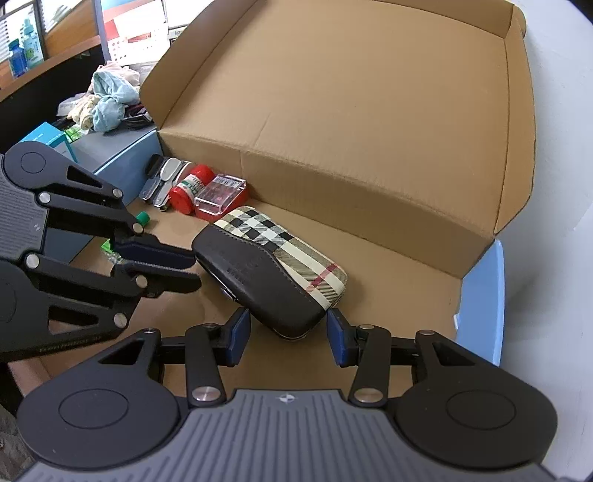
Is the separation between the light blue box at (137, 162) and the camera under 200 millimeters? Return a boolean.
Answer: False
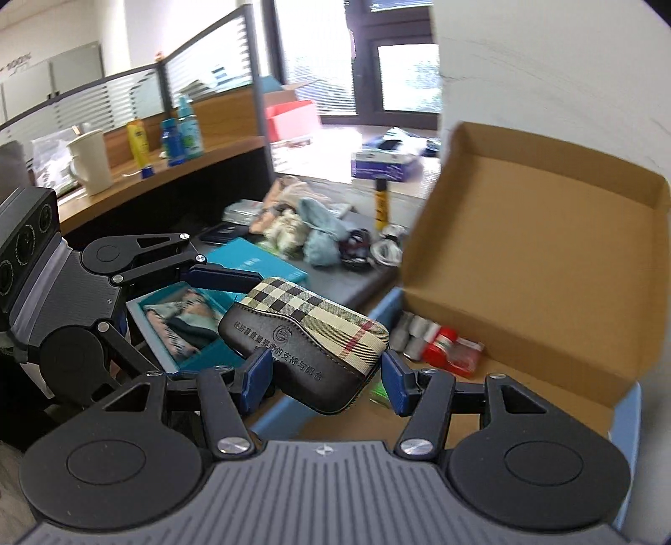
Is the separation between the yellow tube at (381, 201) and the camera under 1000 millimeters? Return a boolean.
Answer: True
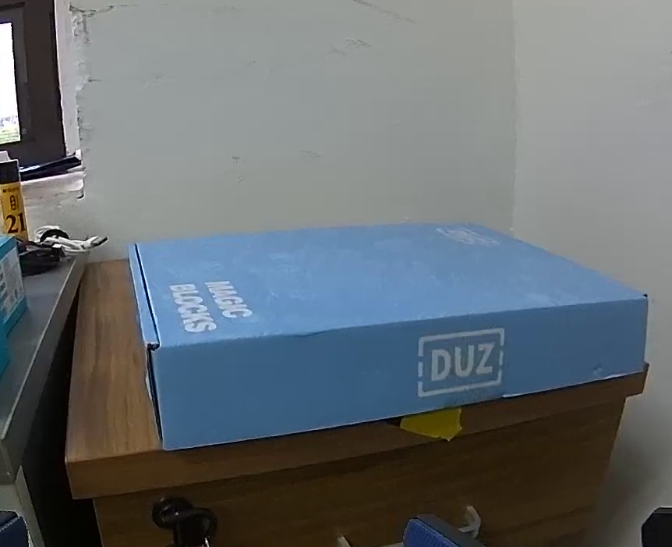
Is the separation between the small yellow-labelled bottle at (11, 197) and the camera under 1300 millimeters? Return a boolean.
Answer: True
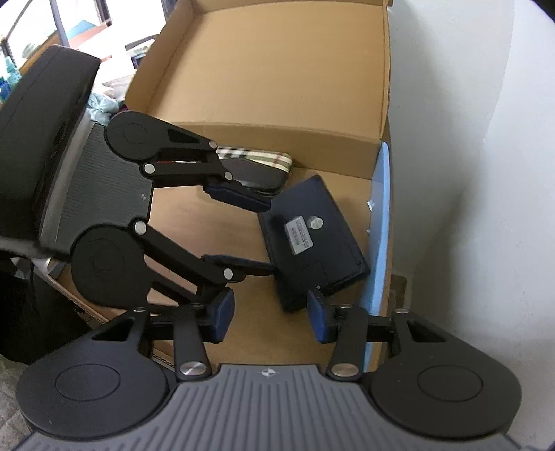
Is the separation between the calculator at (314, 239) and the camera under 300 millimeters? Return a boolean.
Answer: True
